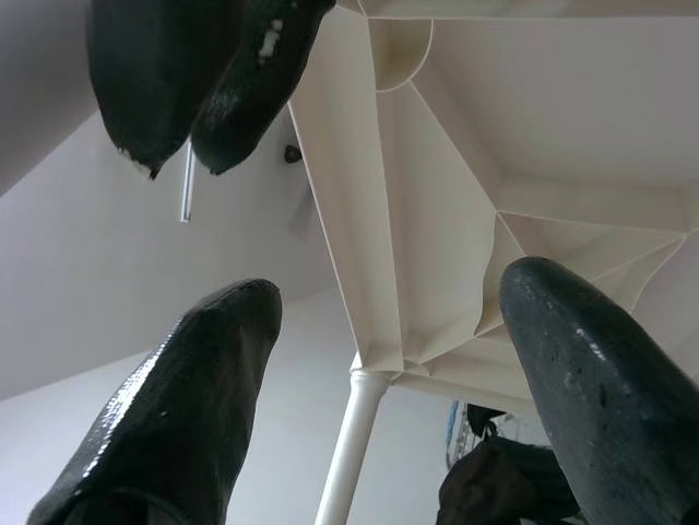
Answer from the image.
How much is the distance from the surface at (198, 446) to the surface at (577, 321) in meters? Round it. 0.06
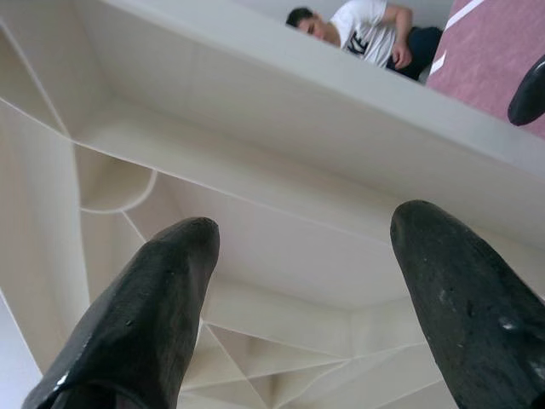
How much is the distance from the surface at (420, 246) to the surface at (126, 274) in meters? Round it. 0.06
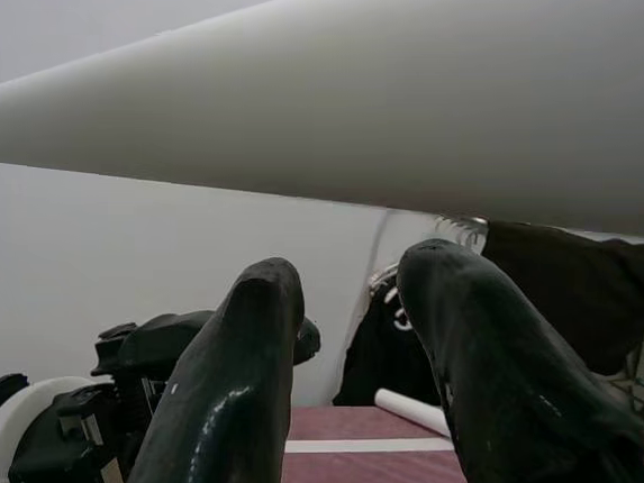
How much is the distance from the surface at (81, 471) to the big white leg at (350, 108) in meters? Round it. 0.15
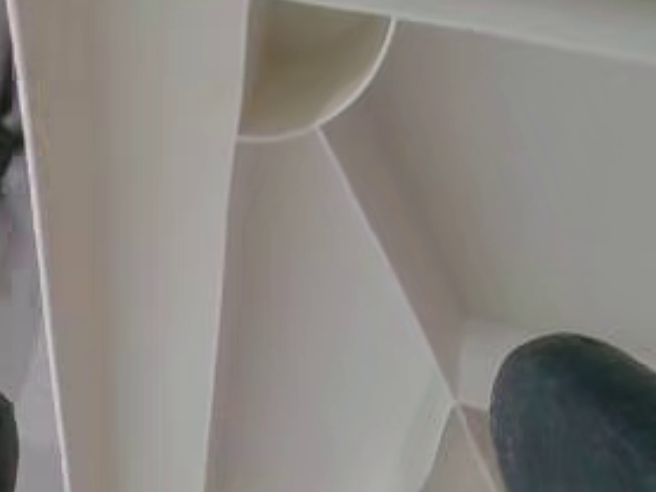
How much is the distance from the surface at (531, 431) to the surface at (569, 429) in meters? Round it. 0.01
